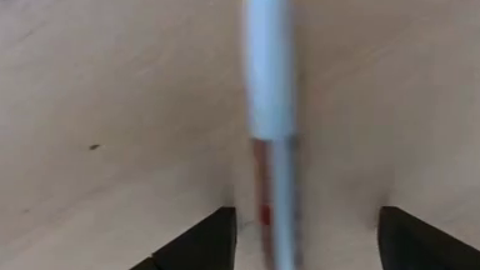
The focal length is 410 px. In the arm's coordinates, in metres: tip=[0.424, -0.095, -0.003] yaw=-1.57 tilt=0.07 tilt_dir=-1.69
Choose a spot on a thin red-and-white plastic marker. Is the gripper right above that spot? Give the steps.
Thin red-and-white plastic marker: at (273, 163)
Where the gripper would land: (294, 224)
Offset right in the picture ≈ -0.007 m
Offset up in the picture ≈ 0.020 m
Picture right, in the arm's axes = (cos(yaw), sin(yaw)) = (cos(-1.57), sin(-1.57)) = (0.001, -1.000)
Picture up, in the arm's axes = (-sin(yaw), cos(yaw)) = (1.000, 0.001)
Move = offset right · picture right + offset up · picture up = -0.007 · (0.001, -1.000) + 0.020 · (1.000, 0.001) = (0.020, 0.007) m
Target = tip + move = (0.424, -0.095) + (0.020, 0.007) = (0.444, -0.088) m
Length of the move = √(0.020² + 0.007²) = 0.021 m
Lined up (within 0.02 m)? 0.021 ≥ 0.02, so no
